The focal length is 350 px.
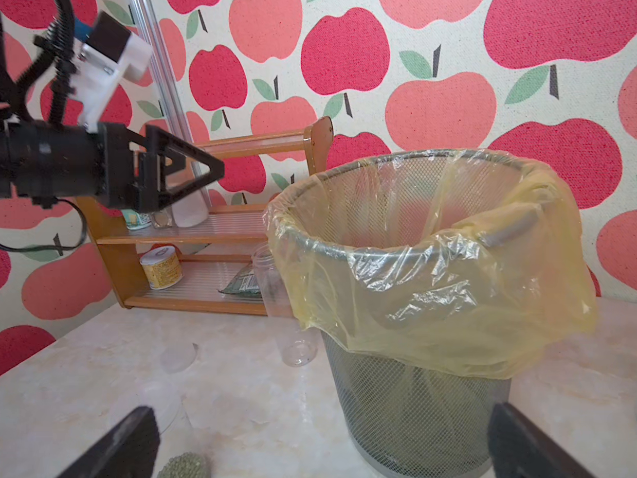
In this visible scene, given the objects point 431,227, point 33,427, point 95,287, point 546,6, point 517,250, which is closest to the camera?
point 517,250

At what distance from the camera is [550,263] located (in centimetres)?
23.1

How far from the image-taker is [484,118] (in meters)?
0.573

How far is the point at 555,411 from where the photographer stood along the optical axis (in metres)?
0.403

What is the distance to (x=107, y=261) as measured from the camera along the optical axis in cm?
70.9

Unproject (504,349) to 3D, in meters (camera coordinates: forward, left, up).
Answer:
(0.246, -0.131, -0.072)

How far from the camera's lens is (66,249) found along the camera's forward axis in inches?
29.93

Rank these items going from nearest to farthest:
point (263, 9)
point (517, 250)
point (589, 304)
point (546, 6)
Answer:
point (517, 250) → point (589, 304) → point (546, 6) → point (263, 9)

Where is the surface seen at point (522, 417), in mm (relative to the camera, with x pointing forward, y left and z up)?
(86, -50, -41)

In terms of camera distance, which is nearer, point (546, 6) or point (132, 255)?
point (546, 6)

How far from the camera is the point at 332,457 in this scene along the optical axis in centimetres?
40.0

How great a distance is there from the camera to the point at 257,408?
47.9 cm

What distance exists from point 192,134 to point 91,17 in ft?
1.022

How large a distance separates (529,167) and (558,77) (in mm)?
302

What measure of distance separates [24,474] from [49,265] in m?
0.414

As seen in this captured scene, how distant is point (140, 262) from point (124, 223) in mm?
88

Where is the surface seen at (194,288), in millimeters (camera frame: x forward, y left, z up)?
(768, 276, -102)

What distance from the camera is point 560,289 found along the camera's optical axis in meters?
0.237

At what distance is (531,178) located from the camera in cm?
26.3

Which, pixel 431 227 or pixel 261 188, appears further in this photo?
pixel 261 188

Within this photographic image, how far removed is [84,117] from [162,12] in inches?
28.71

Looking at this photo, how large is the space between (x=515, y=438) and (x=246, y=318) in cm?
61.1

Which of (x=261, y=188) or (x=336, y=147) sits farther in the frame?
(x=261, y=188)
